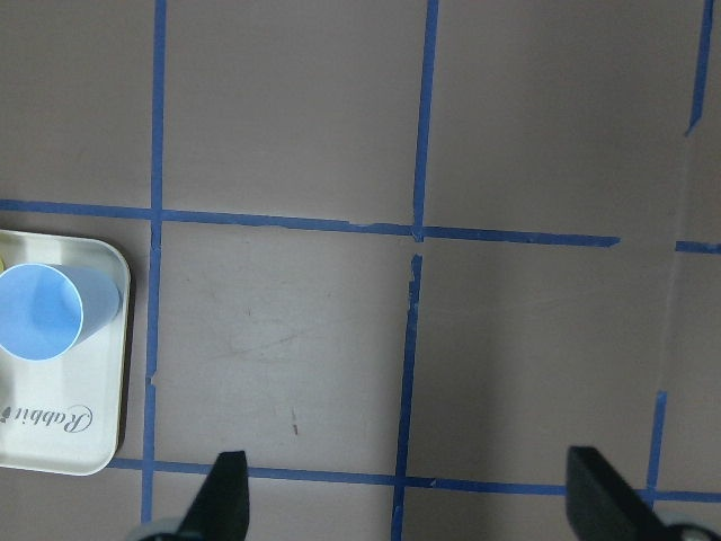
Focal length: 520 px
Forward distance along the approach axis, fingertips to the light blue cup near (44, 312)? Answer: Roughly 29.8 centimetres ahead of the tips.
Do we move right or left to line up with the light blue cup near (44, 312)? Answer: It's left for the light blue cup near (44, 312).
